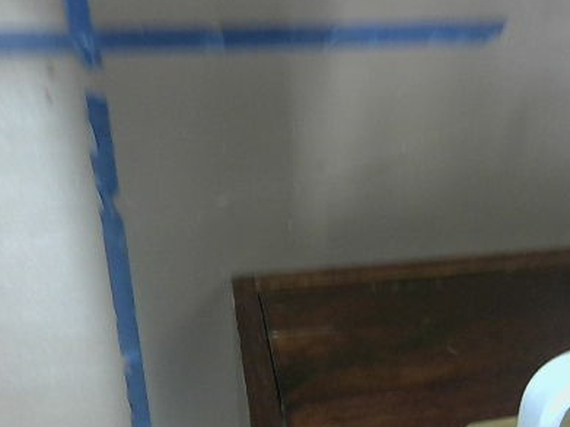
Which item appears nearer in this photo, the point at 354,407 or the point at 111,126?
the point at 354,407

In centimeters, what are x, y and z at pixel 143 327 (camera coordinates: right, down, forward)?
(-7.1, 5.8, 34.8)

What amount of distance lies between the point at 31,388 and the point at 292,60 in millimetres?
212

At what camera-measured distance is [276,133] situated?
31.5cm

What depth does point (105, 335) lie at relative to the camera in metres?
0.347

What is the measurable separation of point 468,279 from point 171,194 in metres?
0.153

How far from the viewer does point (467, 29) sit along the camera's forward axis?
1.004 feet

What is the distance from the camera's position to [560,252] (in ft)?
1.177

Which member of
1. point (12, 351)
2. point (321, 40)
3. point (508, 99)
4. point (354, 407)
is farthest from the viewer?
point (12, 351)

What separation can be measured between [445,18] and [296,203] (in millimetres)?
110

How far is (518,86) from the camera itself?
32.0 cm

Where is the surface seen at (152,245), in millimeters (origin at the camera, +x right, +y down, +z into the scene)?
(-63, 16, 330)

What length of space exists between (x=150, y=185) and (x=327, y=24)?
0.355ft

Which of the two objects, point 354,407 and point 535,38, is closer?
point 354,407

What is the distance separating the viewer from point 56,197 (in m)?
0.315

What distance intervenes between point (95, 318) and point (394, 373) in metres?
0.156

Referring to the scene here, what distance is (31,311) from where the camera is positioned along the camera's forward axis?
33.6 centimetres

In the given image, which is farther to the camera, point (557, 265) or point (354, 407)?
point (557, 265)

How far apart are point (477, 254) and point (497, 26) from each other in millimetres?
119

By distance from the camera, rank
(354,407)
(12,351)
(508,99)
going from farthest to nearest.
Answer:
(12,351) → (508,99) → (354,407)

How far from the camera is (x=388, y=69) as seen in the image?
0.309 m

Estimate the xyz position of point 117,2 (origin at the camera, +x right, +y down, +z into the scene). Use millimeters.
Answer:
(-67, -85, 284)

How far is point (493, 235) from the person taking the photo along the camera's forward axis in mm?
353
